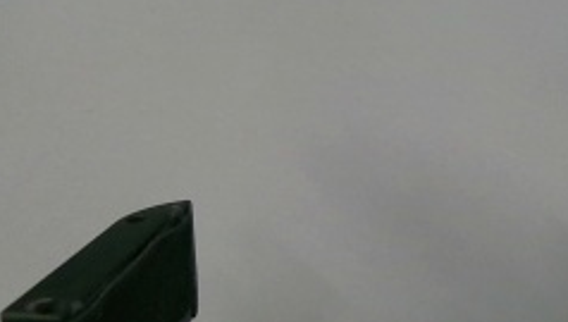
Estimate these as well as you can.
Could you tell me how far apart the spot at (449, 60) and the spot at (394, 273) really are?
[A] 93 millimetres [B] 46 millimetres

A

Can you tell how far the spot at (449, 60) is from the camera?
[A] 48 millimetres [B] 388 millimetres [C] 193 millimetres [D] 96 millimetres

C

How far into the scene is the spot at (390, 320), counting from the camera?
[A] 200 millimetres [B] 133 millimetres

B

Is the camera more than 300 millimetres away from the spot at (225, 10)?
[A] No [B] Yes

A

